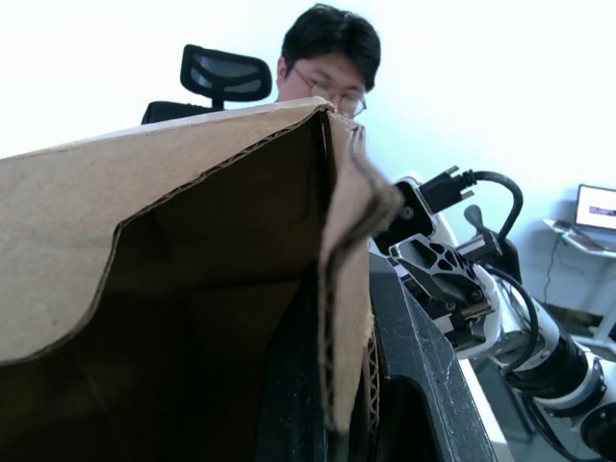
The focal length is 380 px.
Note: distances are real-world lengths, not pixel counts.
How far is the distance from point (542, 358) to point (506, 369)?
0.03 metres

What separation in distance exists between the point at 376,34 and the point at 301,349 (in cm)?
83.4

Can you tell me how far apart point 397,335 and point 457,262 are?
140 millimetres

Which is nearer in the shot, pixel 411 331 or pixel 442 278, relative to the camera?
pixel 411 331

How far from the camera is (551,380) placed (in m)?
0.30

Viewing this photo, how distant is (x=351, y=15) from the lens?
0.75 m

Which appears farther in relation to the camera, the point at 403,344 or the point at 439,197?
the point at 439,197

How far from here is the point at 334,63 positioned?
76.5 centimetres

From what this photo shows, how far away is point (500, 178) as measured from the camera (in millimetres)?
237

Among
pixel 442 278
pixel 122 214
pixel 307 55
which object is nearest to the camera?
pixel 122 214

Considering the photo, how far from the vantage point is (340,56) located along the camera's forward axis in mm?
760

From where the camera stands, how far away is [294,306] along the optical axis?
0.245ft

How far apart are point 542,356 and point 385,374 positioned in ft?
1.00

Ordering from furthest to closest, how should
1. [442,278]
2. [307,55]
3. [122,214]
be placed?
[307,55]
[442,278]
[122,214]

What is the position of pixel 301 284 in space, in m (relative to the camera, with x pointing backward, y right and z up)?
(-0.077, -0.001, -0.011)

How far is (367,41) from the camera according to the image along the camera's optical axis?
29.78 inches

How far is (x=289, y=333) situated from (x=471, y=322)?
0.493ft

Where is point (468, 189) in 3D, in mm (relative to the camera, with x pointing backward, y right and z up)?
(-252, 107, 27)

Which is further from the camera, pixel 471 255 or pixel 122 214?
pixel 471 255

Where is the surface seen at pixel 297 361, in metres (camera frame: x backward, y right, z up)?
(-0.064, -0.002, -0.022)

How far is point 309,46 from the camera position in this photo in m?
0.76

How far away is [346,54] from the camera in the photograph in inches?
29.84

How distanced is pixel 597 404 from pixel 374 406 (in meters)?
0.35
